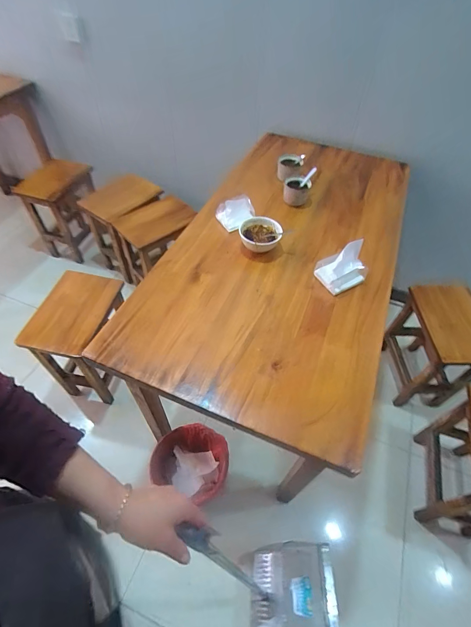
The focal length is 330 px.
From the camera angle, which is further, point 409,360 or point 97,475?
point 409,360

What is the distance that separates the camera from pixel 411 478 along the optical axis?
125.9cm

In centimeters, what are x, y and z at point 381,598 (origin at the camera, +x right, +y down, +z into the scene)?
(47.9, 93.8, 108.0)

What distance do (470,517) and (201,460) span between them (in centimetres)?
84.6

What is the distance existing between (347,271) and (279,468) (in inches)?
33.15

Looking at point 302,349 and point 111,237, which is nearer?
point 302,349

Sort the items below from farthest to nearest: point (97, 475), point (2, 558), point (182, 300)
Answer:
point (182, 300) > point (97, 475) > point (2, 558)

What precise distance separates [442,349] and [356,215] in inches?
21.63

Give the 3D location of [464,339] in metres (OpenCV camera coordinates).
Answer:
(0.769, 0.089, 1.102)

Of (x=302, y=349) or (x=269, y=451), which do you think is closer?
(x=302, y=349)

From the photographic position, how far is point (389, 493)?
49.93 inches

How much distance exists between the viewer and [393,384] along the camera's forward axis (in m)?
1.512

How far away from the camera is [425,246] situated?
1638 millimetres

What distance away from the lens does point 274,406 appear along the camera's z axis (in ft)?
2.120

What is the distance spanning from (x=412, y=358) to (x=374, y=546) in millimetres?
823

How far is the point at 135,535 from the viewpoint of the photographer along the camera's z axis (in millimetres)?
371

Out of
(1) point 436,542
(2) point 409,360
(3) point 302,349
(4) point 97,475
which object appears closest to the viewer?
(4) point 97,475

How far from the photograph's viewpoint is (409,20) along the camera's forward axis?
913mm

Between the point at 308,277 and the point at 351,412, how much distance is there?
366 millimetres

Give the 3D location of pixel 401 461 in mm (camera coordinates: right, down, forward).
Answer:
(662, 592, 1308)

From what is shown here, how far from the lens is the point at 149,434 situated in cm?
137.4

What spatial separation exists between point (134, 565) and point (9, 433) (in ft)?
3.314

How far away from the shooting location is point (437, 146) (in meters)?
1.329
